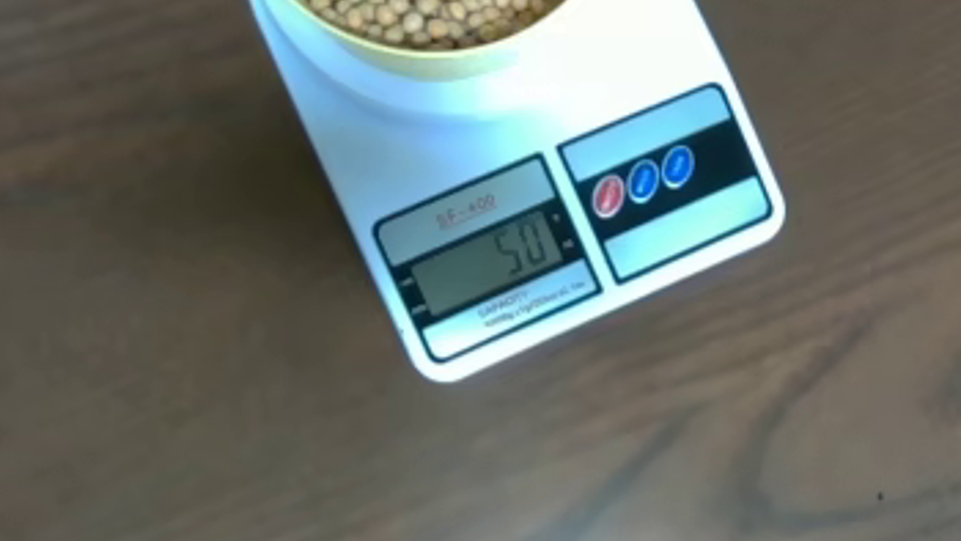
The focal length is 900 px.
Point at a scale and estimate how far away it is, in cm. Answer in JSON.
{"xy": [553, 182], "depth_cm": 32.5}
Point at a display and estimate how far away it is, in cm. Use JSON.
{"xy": [512, 251], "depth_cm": 32.2}
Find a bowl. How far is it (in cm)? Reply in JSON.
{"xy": [448, 67], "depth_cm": 28.0}
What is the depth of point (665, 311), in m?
0.345
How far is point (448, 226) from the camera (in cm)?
31.8
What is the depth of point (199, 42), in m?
0.337
